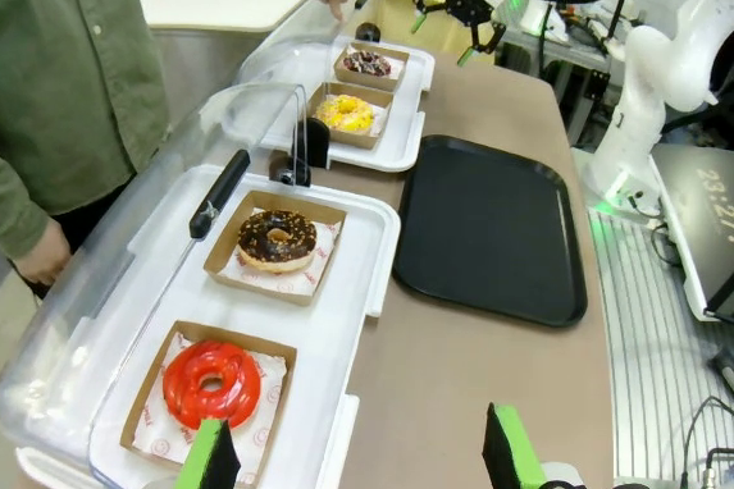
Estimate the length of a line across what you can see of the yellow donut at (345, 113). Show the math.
Physical span ~ 9.0 cm
Edge pixels: (318, 107), (372, 118)
Apparent span = sqrt((372 - 318)**2 + (118 - 107)**2) = 55 px
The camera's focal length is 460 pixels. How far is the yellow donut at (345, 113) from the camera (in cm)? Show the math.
Distance = focal length * physical span / apparent span = 460 * 9.0 / 55 = 75.3 cm
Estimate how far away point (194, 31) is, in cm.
107.8
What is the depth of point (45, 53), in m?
0.401
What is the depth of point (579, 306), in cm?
53.5
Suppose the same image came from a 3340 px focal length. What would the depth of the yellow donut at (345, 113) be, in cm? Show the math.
Distance = focal length * physical span / apparent span = 3340 * 9.0 / 55 = 546.5 cm
